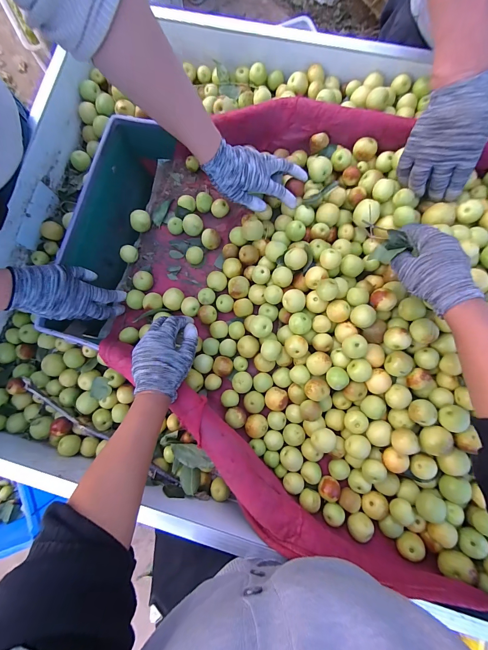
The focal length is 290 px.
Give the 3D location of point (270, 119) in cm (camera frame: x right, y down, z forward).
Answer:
(4.5, -34.8, 49.1)

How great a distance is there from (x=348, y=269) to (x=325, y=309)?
0.247ft

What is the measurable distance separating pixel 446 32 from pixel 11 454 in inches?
32.98

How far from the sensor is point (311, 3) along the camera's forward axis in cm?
148.1

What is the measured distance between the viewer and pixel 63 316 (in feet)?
1.485

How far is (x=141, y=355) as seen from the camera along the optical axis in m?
0.394

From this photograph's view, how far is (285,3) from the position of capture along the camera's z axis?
142.6 centimetres

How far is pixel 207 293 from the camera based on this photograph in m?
0.498

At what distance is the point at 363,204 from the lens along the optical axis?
465 millimetres

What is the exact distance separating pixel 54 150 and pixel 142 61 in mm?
300

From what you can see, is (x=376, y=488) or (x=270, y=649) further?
(x=376, y=488)

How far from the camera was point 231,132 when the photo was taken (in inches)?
19.63

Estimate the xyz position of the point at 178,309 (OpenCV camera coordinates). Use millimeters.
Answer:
(-116, -28, 511)

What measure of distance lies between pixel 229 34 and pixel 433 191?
0.449 m

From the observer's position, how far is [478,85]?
0.377m

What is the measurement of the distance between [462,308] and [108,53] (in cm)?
48.1

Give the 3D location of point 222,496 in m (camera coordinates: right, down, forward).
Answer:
(-0.033, 0.267, 0.450)

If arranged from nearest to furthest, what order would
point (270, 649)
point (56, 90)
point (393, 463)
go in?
point (270, 649)
point (393, 463)
point (56, 90)

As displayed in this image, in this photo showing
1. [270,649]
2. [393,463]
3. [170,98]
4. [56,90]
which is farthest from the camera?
[56,90]

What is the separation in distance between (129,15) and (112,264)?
1.254ft

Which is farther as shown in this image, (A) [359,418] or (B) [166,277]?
(B) [166,277]

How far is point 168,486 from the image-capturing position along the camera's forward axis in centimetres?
45.2

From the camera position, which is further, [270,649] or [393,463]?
[393,463]
